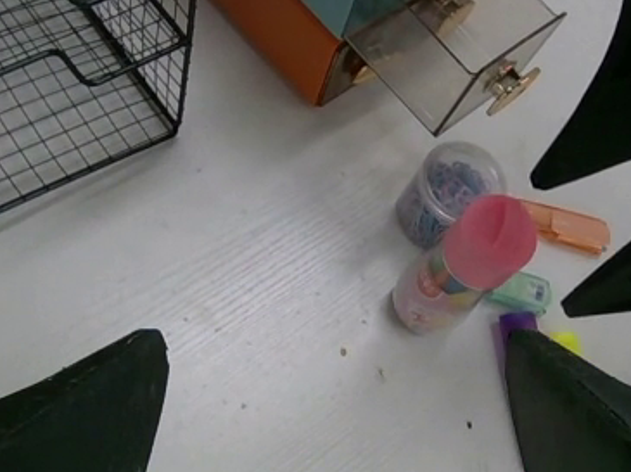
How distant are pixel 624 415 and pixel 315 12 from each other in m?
0.373

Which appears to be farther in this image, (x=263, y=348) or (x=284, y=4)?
(x=284, y=4)

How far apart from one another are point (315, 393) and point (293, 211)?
12.2 centimetres

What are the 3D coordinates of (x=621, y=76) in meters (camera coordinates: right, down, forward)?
(0.134, -0.070, 0.291)

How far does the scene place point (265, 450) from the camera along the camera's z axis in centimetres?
38.9

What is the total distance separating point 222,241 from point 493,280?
18.1 cm

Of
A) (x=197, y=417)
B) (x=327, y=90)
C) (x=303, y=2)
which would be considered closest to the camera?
(x=197, y=417)

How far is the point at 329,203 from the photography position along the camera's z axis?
0.465 metres

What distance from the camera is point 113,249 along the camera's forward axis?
42.1 centimetres

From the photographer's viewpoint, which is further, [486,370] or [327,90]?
[327,90]

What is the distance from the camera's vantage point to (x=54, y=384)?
111 mm

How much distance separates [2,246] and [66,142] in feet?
0.257

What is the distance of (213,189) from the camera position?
451mm

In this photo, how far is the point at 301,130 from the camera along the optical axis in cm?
48.4

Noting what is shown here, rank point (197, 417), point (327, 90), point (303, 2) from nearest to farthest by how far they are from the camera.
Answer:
point (197, 417), point (303, 2), point (327, 90)

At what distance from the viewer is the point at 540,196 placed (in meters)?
0.505

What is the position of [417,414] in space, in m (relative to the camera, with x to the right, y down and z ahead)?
(0.064, 0.112, 0.416)

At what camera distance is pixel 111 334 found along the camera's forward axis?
0.400 m

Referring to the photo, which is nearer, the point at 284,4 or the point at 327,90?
the point at 284,4

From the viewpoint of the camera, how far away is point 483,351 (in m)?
0.442

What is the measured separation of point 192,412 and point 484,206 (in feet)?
0.662

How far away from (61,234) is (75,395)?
0.334 m

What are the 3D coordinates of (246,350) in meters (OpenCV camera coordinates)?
(-0.041, 0.069, 0.411)
